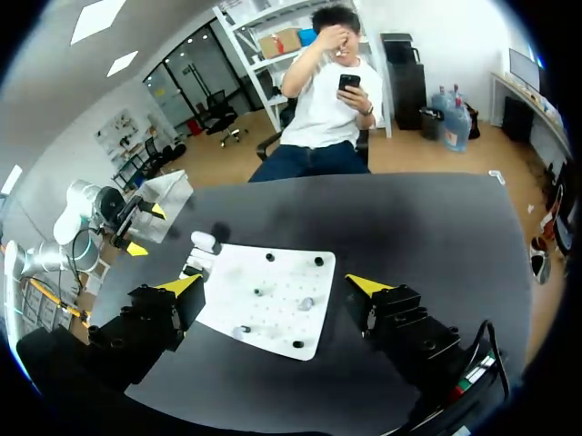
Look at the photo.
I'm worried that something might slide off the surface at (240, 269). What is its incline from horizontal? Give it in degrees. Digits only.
0
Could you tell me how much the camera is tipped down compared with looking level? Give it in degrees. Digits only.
47
